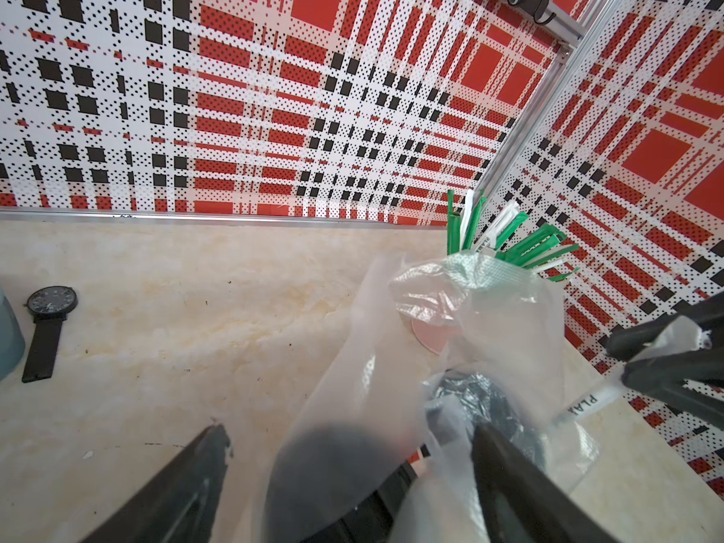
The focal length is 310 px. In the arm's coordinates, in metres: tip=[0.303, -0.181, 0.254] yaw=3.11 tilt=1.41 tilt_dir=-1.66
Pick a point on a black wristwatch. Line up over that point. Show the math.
Black wristwatch: at (49, 324)
Spot straight below the gripper: below the image
Gap right in the image ≈ -0.255 m
Gap up in the image ≈ 0.181 m
Image right, in the arm's axes = (cos(yaw), sin(yaw)) = (cos(3.11), sin(3.11)) = (-1.000, 0.032)
Image up, in the arm's axes = (-sin(yaw), cos(yaw)) = (-0.032, -1.000)
Move = gap right · image right + gap up · image up = -0.255 · (-1.000, 0.032) + 0.181 · (-0.032, -1.000) = (0.249, -0.189) m
New position = tip + move = (0.303, -0.181) + (0.249, -0.189) = (0.552, -0.370) m
Distance to move = √(0.249² + (-0.189)²) = 0.313 m
Lined up before the move (within 0.02 m)? 0.313 ≥ 0.02, so no
